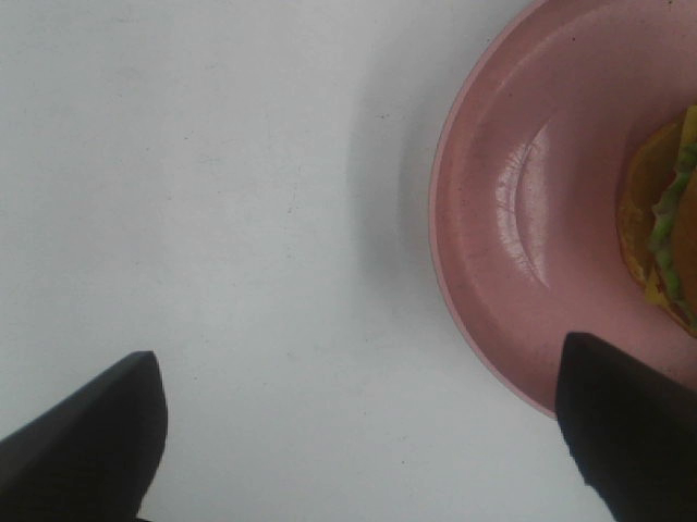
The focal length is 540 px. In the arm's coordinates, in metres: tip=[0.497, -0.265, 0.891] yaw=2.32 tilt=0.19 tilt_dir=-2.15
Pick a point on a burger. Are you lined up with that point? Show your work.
Burger: at (667, 223)
Spot straight below the gripper: (356, 252)
Error right in the image: about 0.116 m
Error up in the image: about 0.023 m
Image right, in the arm's axes = (cos(yaw), sin(yaw)) = (cos(2.32), sin(2.32)) = (-0.681, 0.732)
Image up, in the arm's axes = (-sin(yaw), cos(yaw)) = (-0.732, -0.681)
Move = error right * image right + error up * image up = 0.116 * (-0.681, 0.732) + 0.023 * (-0.732, -0.681) = (-0.096, 0.069) m
Target = tip + move = (0.497, -0.265) + (-0.096, 0.069) = (0.401, -0.196) m
Distance to move = sqrt((-0.096)^2 + 0.069^2) = 0.118 m
Lined up (within 0.02 m)? 0.118 >= 0.02, so no
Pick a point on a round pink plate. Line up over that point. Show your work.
Round pink plate: at (512, 196)
Spot straight below the gripper: (356, 252)
Error right in the image: about 0.072 m
Error up in the image: about 0.029 m
Image right, in the arm's axes = (cos(yaw), sin(yaw)) = (cos(2.32), sin(2.32)) = (-0.681, 0.732)
Image up, in the arm's axes = (-sin(yaw), cos(yaw)) = (-0.732, -0.681)
Move = error right * image right + error up * image up = 0.072 * (-0.681, 0.732) + 0.029 * (-0.732, -0.681) = (-0.070, 0.033) m
Target = tip + move = (0.497, -0.265) + (-0.070, 0.033) = (0.427, -0.232) m
Distance to move = sqrt((-0.070)^2 + 0.033^2) = 0.077 m
Already lined up (within 0.02 m)? 0.077 >= 0.02, so no
